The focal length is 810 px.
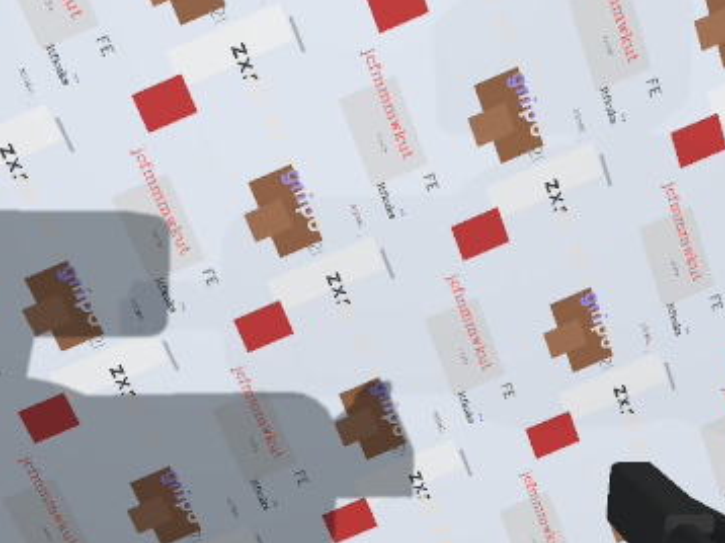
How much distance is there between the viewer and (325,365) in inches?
8.22

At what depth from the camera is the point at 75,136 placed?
0.188 metres

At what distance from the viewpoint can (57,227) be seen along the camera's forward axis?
0.626 feet

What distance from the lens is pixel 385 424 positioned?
0.215 m

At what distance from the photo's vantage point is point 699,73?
0.692ft

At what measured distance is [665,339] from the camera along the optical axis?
8.80 inches

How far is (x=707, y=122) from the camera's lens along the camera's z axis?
21.4cm

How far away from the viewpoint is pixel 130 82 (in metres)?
0.188

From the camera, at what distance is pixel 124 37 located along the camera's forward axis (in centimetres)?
18.6
